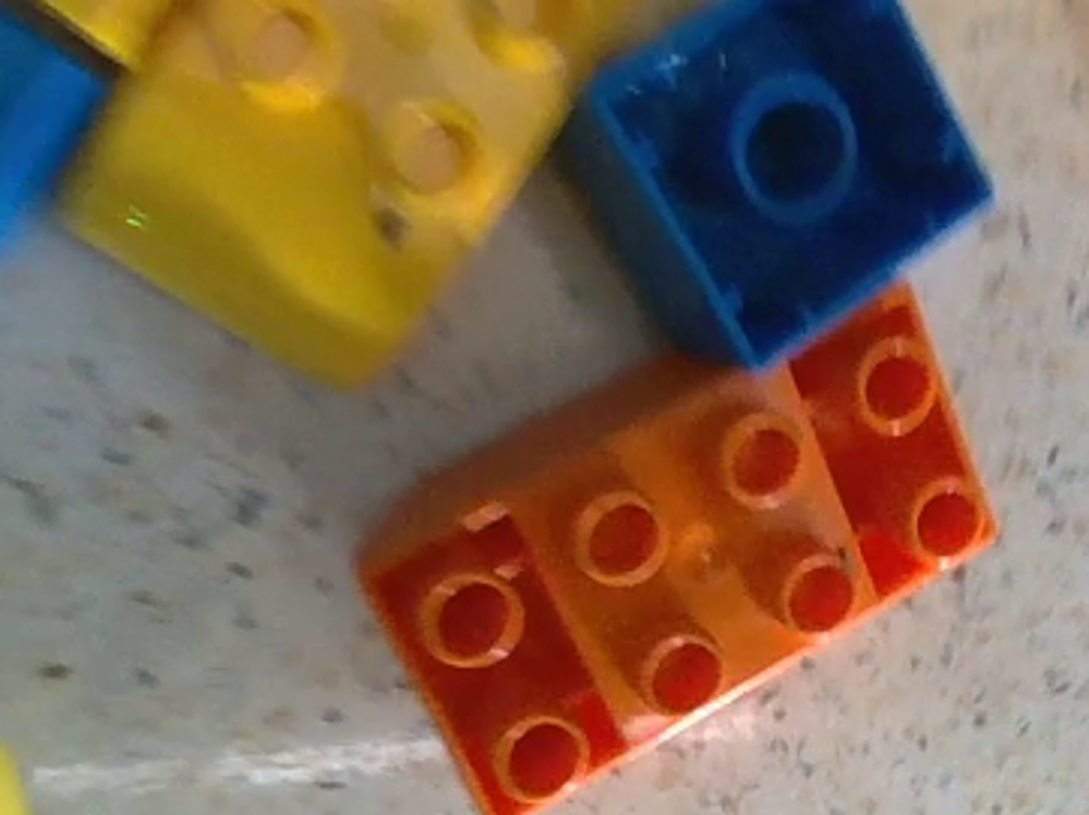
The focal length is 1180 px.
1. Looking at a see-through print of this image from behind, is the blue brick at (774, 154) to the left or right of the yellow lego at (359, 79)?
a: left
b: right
a
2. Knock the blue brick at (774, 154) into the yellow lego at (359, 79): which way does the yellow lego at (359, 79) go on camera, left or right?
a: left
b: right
a
